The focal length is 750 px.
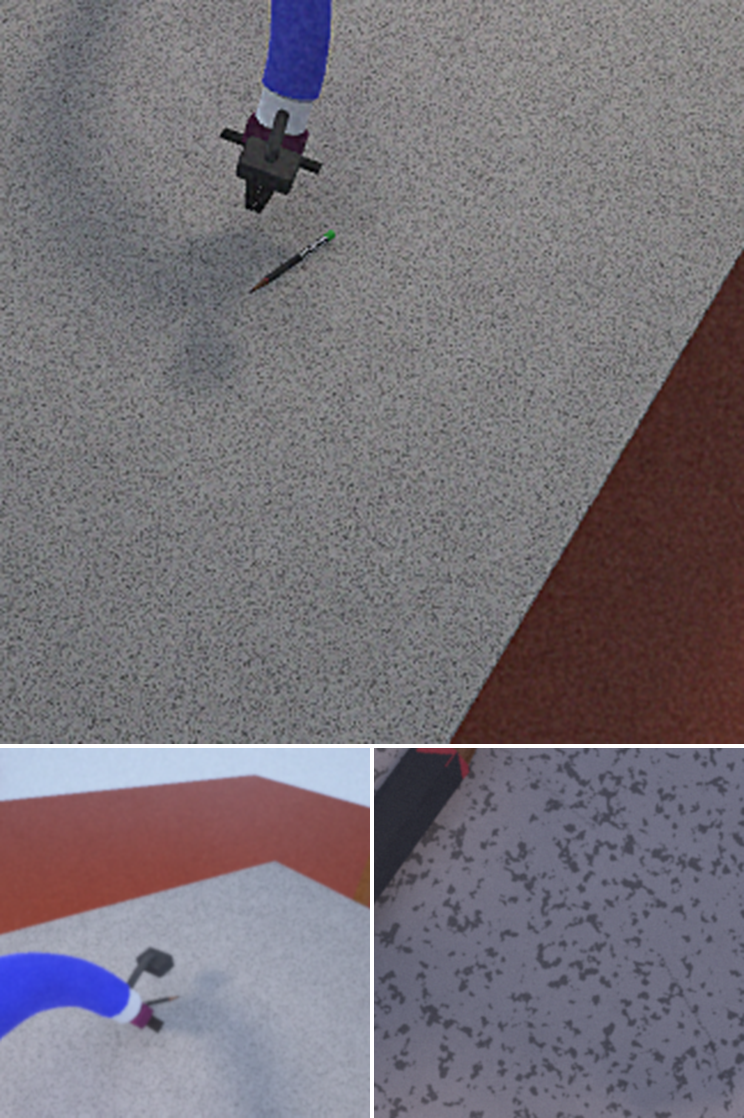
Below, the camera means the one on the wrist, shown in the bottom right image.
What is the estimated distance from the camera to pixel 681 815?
132 mm

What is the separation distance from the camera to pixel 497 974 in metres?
0.13

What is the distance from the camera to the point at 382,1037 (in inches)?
4.85

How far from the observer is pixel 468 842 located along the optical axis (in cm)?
12.9

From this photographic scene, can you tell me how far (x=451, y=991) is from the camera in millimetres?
125

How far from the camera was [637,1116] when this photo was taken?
0.12 metres

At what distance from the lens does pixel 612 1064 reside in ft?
0.41

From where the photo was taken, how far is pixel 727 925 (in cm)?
13.0

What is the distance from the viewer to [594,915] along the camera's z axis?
128 millimetres
